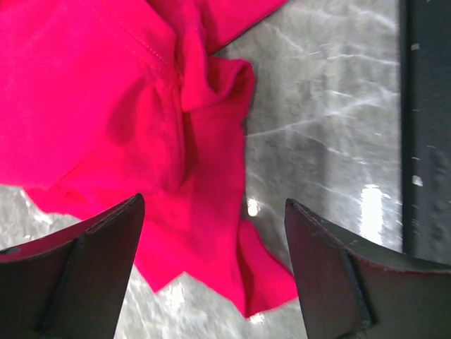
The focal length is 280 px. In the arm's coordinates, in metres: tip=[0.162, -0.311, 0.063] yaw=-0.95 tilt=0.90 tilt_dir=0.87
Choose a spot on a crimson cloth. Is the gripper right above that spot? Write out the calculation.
Crimson cloth: pixel (120, 105)
Going straight down, the gripper lands at: (236, 195)
Offset right in the picture ≈ -0.063 m
Offset up in the picture ≈ 0.056 m
Picture right, in the arm's axes = (cos(yaw), sin(yaw)) = (cos(-0.95), sin(-0.95)) = (0.582, -0.813)
Picture up, in the arm's axes = (-sin(yaw), cos(yaw)) = (0.813, 0.582)
Move = offset right · picture right + offset up · picture up = -0.063 · (0.582, -0.813) + 0.056 · (0.813, 0.582) = (0.009, 0.084) m
Target = tip + move = (0.162, -0.311) + (0.009, 0.084) = (0.171, -0.227) m
Length of the move = √(0.009² + 0.084²) = 0.084 m
Lined up (within 0.02 m)? 0.084 ≥ 0.02, so no
